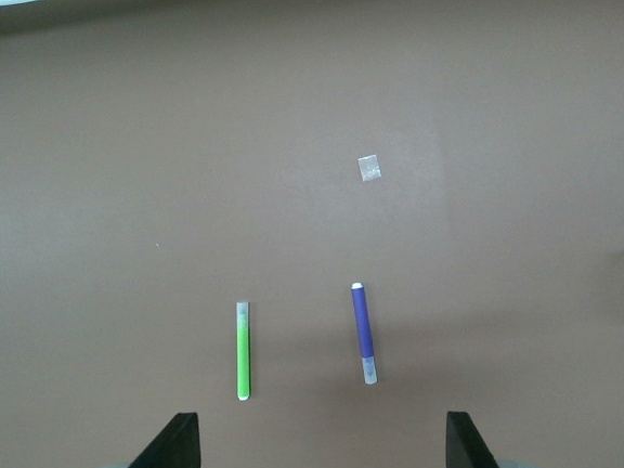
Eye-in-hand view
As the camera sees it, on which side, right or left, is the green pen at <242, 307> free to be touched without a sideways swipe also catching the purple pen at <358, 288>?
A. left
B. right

A

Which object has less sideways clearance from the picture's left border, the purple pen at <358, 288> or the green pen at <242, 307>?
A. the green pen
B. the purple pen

A

